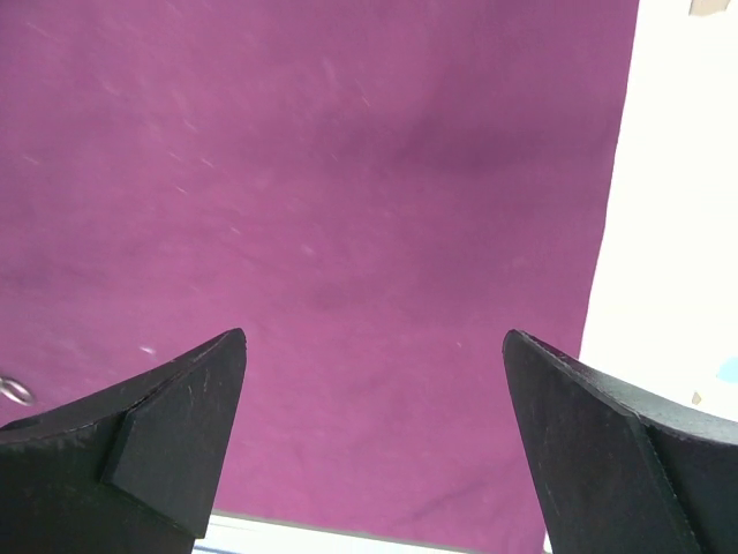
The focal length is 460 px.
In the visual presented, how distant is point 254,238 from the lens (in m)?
0.237

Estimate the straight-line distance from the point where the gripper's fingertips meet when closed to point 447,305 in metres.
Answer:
0.094

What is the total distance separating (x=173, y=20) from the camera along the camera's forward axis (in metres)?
0.187

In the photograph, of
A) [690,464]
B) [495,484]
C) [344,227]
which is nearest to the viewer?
[690,464]

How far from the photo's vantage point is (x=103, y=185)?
9.41 inches

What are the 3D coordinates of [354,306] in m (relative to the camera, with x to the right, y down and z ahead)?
(-0.013, 0.012, 0.248)

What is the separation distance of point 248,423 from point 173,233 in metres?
0.151

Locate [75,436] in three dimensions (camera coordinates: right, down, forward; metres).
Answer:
(-0.044, 0.022, 0.066)

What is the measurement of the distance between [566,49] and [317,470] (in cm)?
30.8

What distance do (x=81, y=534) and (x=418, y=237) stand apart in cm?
17.3

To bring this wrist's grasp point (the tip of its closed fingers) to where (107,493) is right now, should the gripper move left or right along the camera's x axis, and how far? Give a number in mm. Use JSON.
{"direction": "left", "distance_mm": 43}

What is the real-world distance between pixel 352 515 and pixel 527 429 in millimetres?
287

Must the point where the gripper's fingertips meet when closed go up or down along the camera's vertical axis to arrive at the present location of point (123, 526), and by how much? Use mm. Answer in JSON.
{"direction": "down", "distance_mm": 24}

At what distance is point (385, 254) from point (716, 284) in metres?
0.151

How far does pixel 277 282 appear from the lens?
0.250m

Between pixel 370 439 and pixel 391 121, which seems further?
pixel 370 439

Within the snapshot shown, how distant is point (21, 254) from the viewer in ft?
0.917

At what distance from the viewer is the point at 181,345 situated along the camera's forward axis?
296 mm

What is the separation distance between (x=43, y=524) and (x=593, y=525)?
0.093 m

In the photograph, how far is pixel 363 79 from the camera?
18.5 centimetres

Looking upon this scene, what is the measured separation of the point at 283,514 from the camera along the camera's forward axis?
387 millimetres

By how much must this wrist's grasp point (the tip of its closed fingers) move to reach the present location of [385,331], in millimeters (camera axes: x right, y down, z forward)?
(6, 9, 104)

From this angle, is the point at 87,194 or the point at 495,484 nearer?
the point at 87,194

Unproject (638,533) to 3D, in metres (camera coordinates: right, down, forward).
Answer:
(0.043, 0.041, 0.074)

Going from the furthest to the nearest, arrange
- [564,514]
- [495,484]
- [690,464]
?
[495,484] > [564,514] > [690,464]

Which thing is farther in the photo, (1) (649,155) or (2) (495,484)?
(2) (495,484)

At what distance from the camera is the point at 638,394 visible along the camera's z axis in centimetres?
9.0
